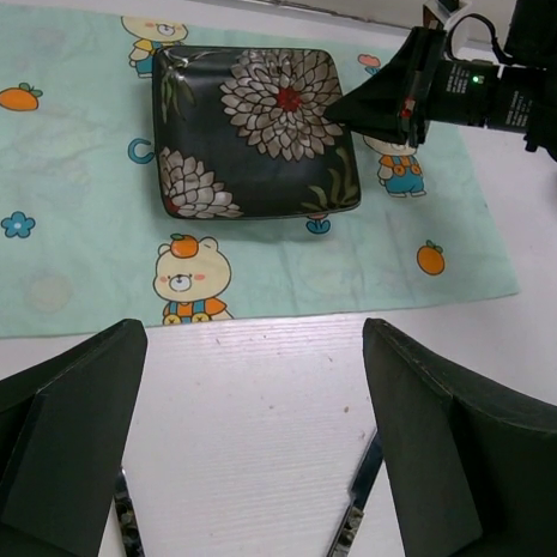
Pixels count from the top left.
I'm aiming for the printed bear at (192, 270): left or right from here? left
Can you see if the placemat at (67, 246) is left of the fingertips? yes
